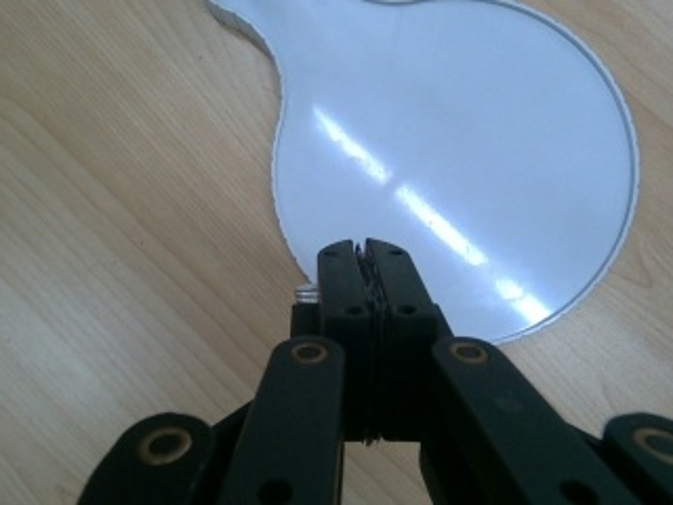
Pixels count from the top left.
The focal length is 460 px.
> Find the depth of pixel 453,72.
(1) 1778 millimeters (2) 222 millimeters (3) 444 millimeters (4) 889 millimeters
2
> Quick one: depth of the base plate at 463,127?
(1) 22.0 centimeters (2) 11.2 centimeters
1
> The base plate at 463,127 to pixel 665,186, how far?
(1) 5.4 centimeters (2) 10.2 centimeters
2
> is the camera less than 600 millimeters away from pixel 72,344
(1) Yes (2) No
1
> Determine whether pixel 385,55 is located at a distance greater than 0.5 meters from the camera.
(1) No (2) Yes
1
